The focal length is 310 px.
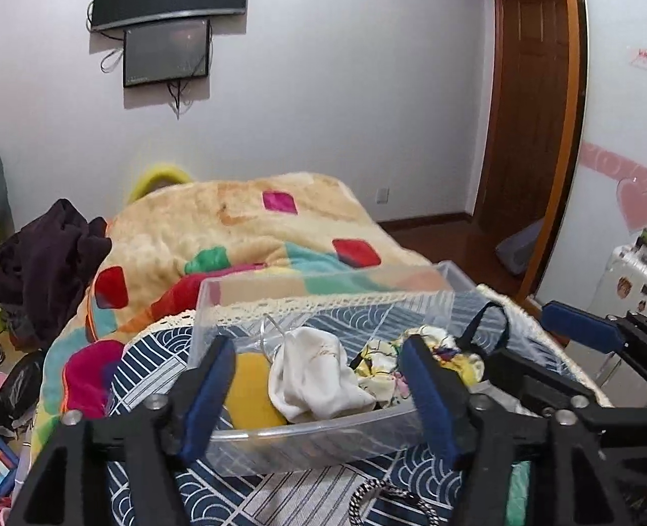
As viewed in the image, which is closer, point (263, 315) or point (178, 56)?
point (263, 315)

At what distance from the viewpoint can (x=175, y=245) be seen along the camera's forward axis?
0.608 meters

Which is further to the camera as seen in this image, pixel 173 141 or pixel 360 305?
pixel 173 141

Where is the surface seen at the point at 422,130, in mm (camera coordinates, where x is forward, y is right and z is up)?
(1785, 633, 842)

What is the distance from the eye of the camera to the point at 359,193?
183.3cm

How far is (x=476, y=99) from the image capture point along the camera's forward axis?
6.016 feet

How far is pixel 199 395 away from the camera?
0.082 metres

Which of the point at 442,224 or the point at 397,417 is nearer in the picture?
the point at 397,417

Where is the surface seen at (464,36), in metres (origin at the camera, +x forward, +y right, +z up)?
(1.540, 0.975, 1.549)

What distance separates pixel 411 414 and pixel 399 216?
1986 mm

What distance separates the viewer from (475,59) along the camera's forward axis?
65.59 inches

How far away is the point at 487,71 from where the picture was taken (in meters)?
1.715

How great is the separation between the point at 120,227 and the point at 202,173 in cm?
83.6

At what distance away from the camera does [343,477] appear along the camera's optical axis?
0.183m

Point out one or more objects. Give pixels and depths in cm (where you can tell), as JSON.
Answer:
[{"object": "black-and-white braided cord", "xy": [393, 521]}, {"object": "patchwork blanket", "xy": [244, 238], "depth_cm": 60.8}, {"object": "yellow sponge", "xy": [251, 395], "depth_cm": 17.2}, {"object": "clear plastic bin", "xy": [309, 445]}, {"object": "white sock", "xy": [314, 380], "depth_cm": 16.4}, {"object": "floral cloth", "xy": [385, 375], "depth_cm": 21.2}]

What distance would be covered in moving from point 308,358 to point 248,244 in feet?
1.439

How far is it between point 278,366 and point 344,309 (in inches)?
7.26

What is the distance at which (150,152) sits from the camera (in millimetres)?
1225
